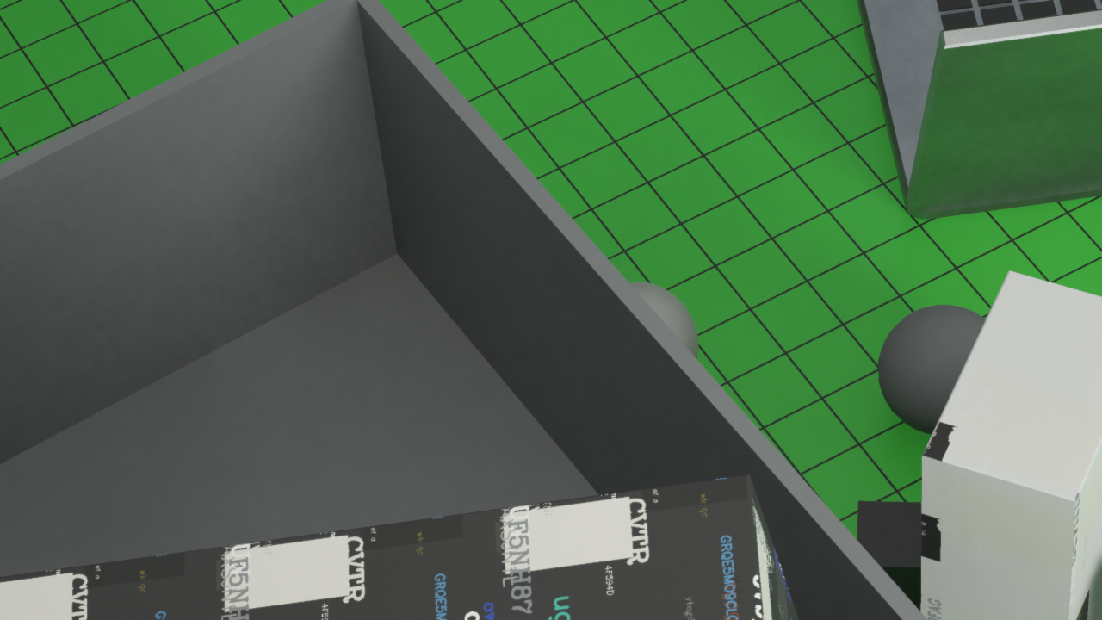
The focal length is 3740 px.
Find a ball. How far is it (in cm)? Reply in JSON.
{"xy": [926, 362], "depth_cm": 159.1}
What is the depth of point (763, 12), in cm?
179.9
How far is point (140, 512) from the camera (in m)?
1.631
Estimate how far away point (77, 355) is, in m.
1.635
